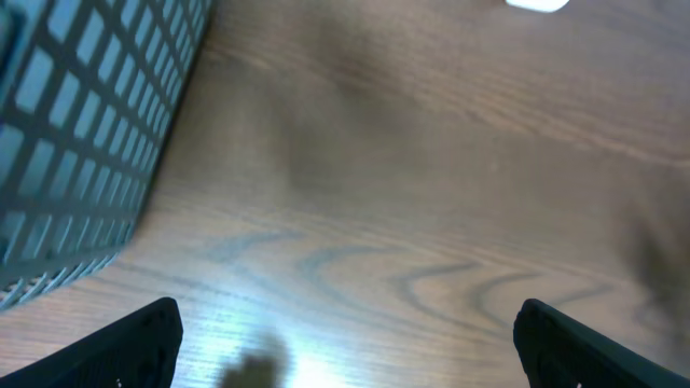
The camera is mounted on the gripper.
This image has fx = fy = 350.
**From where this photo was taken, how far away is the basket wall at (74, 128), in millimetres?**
189 mm

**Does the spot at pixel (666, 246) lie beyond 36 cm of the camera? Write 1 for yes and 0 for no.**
1

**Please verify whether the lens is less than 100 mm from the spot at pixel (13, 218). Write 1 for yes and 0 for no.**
0

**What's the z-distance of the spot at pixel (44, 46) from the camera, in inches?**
6.0 in

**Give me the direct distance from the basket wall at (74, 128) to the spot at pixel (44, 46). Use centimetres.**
5.0 cm

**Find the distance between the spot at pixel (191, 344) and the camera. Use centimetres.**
36.4 cm

